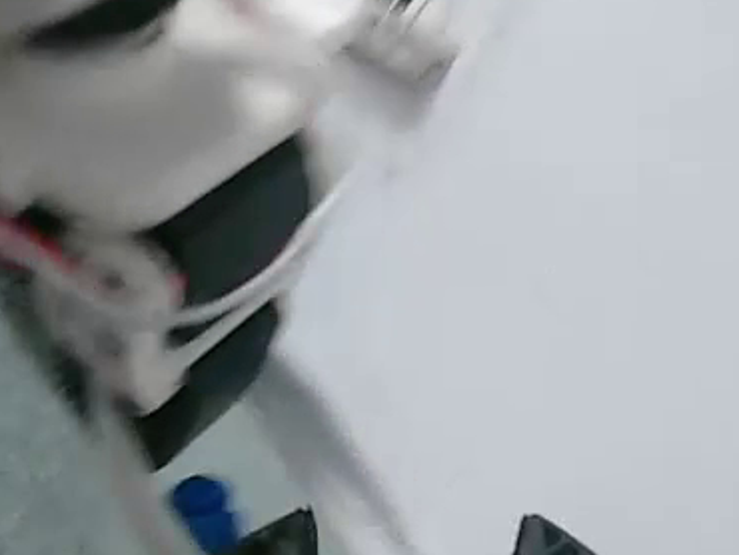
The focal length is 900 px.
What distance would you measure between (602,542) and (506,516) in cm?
6.5

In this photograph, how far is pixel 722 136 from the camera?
19.67 inches

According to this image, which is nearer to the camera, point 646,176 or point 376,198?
point 646,176

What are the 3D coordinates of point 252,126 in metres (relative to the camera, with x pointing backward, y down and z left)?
(-0.135, -0.022, 0.017)

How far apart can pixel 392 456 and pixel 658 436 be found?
19.4 cm

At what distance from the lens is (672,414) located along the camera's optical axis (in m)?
0.492

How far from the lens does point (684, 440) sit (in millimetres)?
486

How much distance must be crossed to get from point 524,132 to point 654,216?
0.356ft

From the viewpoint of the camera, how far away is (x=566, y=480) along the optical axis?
1.730 feet

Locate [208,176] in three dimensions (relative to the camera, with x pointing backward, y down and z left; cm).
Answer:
(-13.2, -1.4, 2.3)

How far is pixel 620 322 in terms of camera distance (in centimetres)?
52.1

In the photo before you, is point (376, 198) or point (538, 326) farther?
point (376, 198)

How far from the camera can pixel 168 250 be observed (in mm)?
136

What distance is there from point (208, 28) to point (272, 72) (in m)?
0.011

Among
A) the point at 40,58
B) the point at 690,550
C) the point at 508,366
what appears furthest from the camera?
the point at 508,366

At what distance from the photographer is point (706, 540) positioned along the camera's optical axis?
0.471m

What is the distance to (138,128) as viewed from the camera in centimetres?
13.2

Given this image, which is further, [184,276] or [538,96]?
[538,96]

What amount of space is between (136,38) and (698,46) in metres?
0.457

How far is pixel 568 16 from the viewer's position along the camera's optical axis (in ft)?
1.887

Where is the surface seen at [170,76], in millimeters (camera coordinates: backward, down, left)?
(-135, -29, 29)

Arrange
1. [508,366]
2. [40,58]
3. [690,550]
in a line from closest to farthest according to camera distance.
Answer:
[40,58], [690,550], [508,366]

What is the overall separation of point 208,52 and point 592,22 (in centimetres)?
47.1
